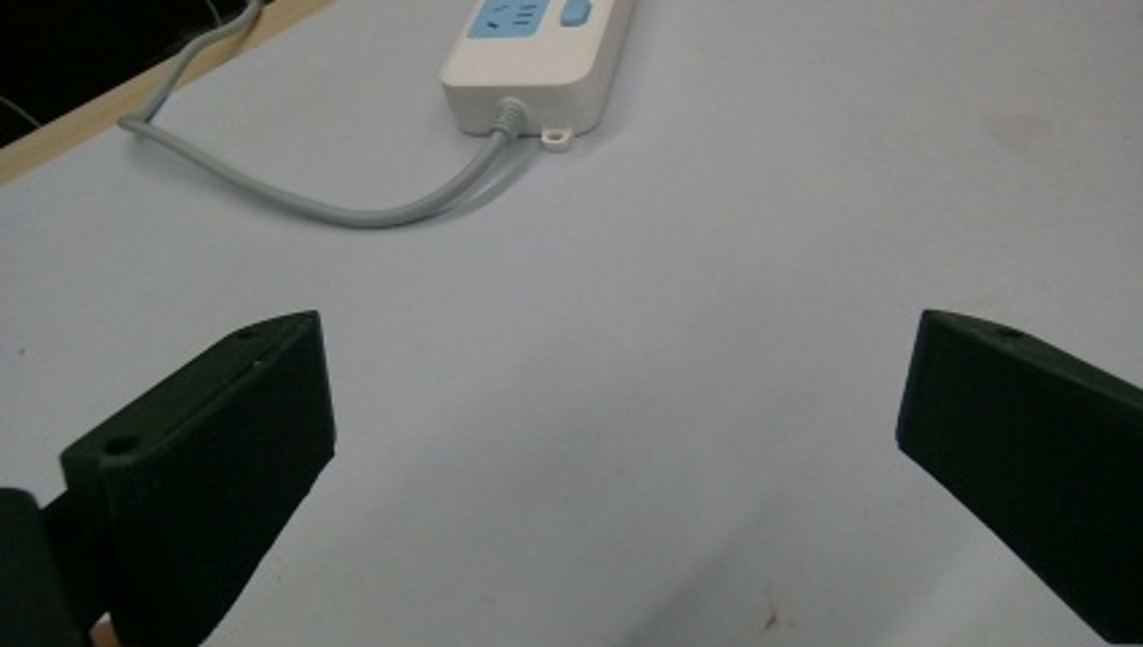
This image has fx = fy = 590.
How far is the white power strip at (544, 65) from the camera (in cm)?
27.6
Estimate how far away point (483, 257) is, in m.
0.23
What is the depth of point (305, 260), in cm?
25.0
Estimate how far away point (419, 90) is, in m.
0.30
